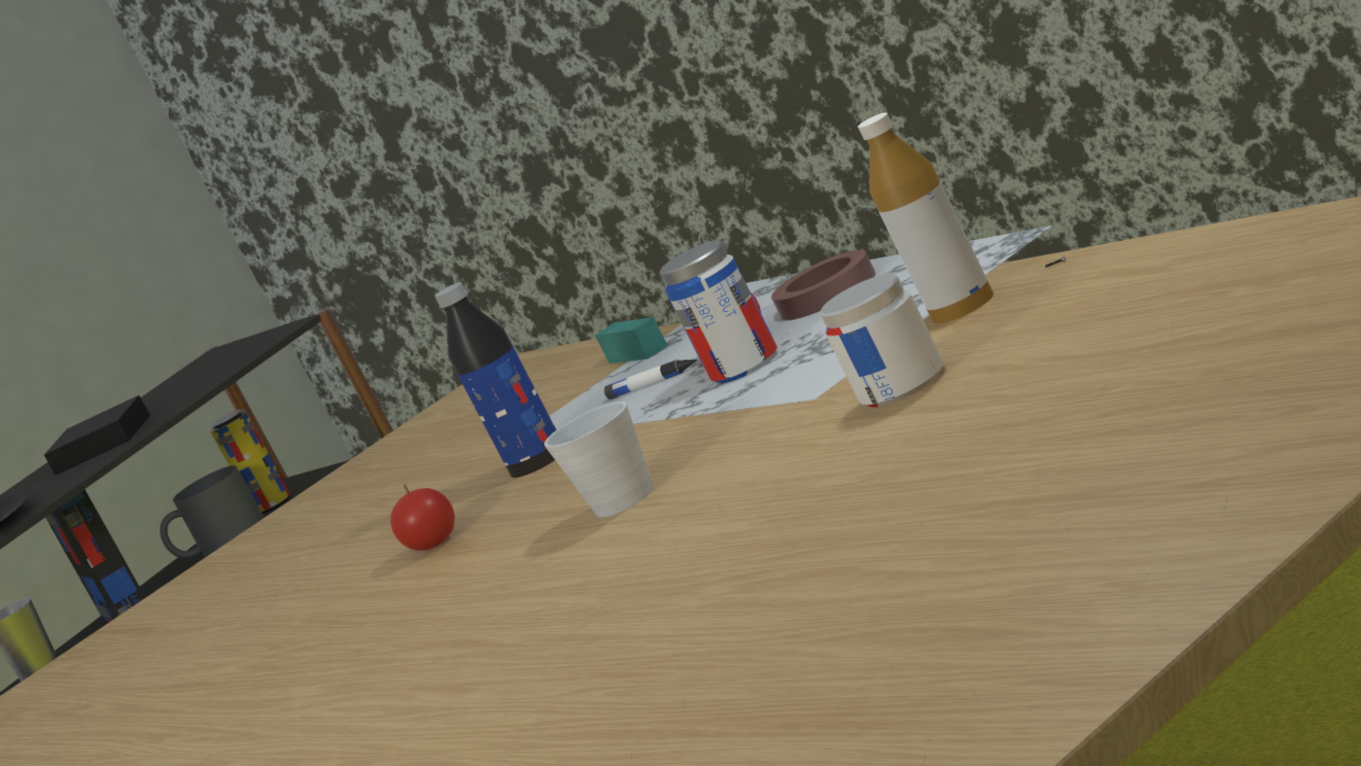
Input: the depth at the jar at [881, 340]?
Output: 2.79 m
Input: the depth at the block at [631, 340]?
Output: 3.45 m
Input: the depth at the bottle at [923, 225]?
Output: 2.96 m
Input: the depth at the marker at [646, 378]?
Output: 3.31 m
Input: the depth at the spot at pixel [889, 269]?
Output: 3.29 m
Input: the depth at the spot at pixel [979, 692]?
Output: 2.07 m
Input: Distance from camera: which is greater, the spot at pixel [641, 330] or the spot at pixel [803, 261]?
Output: the spot at pixel [803, 261]
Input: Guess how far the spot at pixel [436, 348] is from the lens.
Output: 6.87 m
